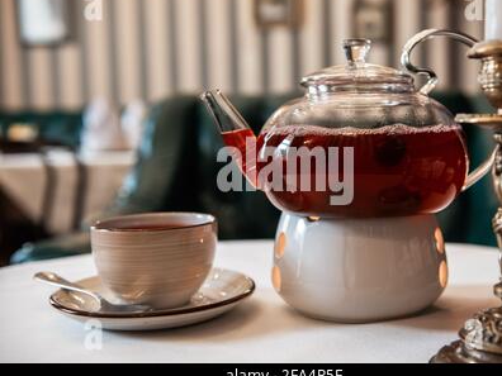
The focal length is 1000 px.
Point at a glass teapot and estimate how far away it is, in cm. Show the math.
Pixel: (354, 143)
Edges: (222, 133), (491, 158)
Size in the image = √((491 - 222)² + (158 - 133)²) = 270 px
Real size ≈ 20.4 cm
Depth = focal length × real size / size in the image = 1000 × 20.4 / 270 = 75.6 cm
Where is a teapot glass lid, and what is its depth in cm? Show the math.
Pixel: (358, 74)
Edges: (306, 76), (412, 79)
Size in the image = √((412 - 306)² + (79 - 76)²) = 106 px
Real size ≈ 8.2 cm
Depth = focal length × real size / size in the image = 1000 × 8.2 / 106 = 77.4 cm
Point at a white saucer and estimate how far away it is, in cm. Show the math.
Pixel: (159, 319)
Edges: (57, 309), (252, 291)
Size in the image = √((252 - 57)² + (309 - 291)²) = 196 px
Real size ≈ 15.2 cm
Depth = focal length × real size / size in the image = 1000 × 15.2 / 196 = 77.6 cm
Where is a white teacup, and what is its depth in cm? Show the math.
Pixel: (155, 256)
Edges: (95, 261), (214, 251)
Size in the image = √((214 - 95)² + (261 - 251)²) = 119 px
Real size ≈ 9.0 cm
Depth = focal length × real size / size in the image = 1000 × 9.0 / 119 = 75.6 cm
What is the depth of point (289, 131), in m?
0.77
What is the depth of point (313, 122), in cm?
77.5
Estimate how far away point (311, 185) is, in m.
0.74
